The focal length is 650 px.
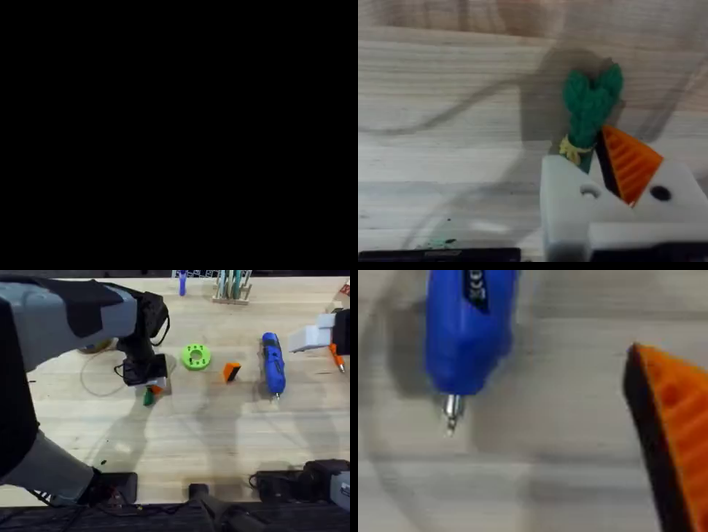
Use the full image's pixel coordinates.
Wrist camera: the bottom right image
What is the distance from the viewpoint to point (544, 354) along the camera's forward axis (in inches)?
15.19

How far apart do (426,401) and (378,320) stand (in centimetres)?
5.5

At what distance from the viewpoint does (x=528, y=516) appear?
406 millimetres

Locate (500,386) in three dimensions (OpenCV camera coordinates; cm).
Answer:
(-2.0, -0.9, 38.7)

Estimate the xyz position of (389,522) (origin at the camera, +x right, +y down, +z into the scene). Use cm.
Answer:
(-8.8, 7.3, 39.9)

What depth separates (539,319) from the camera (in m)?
0.38

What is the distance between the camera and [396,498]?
396 mm

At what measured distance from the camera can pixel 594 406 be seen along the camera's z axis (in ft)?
1.30

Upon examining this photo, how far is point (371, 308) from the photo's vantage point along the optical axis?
370 millimetres

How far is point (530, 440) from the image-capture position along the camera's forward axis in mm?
396

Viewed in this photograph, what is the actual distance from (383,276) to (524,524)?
0.17 m

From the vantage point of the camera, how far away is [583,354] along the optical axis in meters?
0.39

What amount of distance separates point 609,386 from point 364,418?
5.75 inches

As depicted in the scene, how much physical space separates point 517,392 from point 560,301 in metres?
0.06

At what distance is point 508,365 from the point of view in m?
0.39

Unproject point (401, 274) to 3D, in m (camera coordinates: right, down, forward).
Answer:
(-0.076, -0.073, 0.368)

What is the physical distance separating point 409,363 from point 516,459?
86mm

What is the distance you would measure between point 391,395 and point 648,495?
6.52 inches
